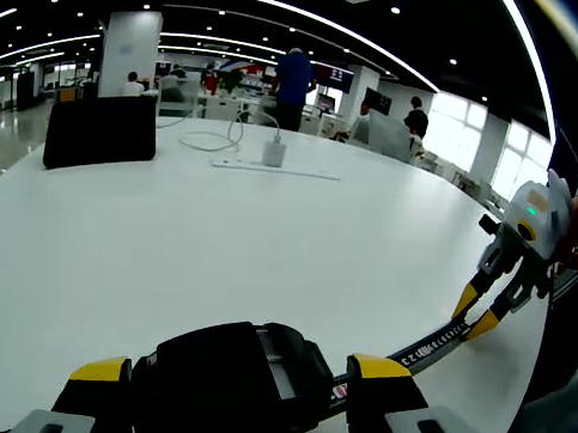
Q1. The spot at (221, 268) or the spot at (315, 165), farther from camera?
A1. the spot at (315, 165)

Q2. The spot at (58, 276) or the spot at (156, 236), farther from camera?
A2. the spot at (156, 236)

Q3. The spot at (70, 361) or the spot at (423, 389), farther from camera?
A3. the spot at (423, 389)

